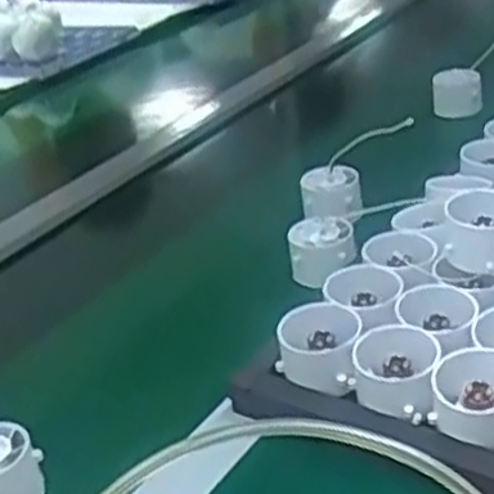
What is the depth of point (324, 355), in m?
0.539
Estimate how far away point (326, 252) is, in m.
0.701
